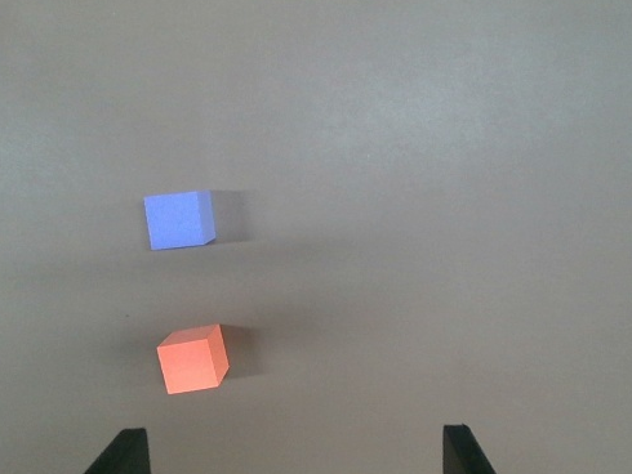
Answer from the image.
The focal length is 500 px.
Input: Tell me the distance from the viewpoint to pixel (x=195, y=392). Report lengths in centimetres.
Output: 65.4 centimetres
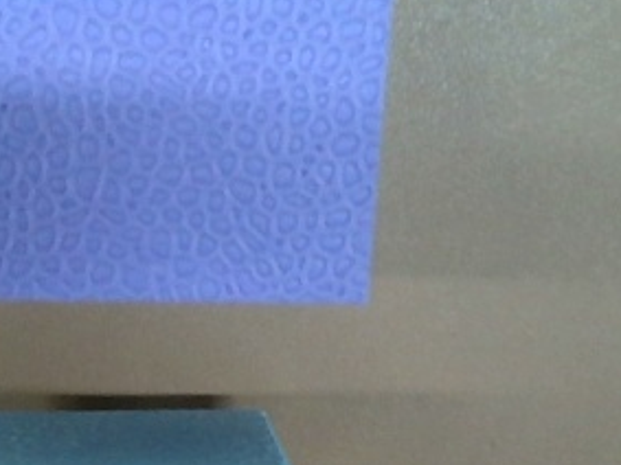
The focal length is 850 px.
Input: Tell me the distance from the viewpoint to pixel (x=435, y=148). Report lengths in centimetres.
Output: 19.1 centimetres
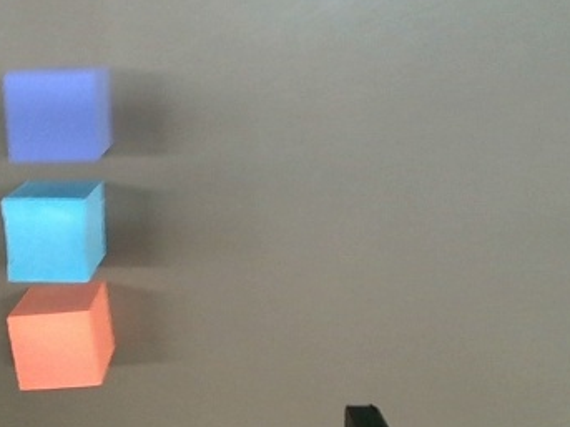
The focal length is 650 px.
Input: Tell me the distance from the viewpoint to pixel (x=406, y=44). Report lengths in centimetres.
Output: 47.3 centimetres
